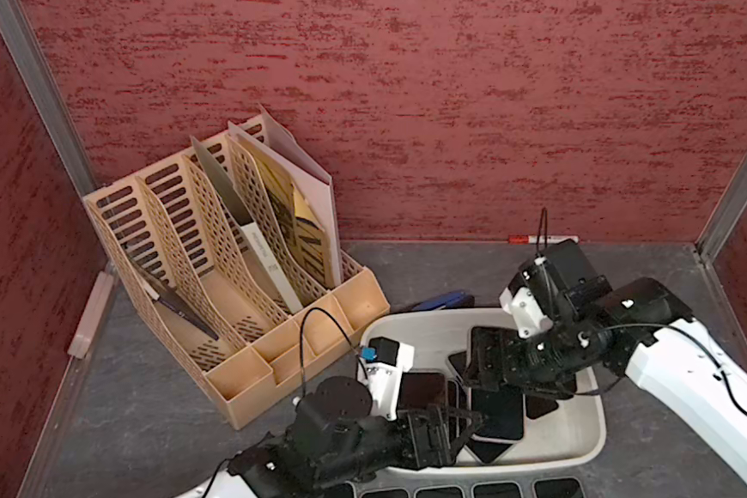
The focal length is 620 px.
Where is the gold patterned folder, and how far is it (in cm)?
(307, 214), 92.8 cm
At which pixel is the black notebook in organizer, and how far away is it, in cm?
(169, 295), 112.5 cm
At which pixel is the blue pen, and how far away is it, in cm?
(457, 297), 112.6 cm
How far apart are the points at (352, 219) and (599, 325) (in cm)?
75.1
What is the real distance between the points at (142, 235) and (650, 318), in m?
0.794
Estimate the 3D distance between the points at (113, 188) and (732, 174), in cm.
106.5
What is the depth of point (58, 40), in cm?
95.3
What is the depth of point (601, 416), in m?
0.908
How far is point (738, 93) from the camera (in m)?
1.020
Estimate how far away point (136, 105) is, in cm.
103.7
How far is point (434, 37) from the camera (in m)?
0.937
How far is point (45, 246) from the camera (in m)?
1.032
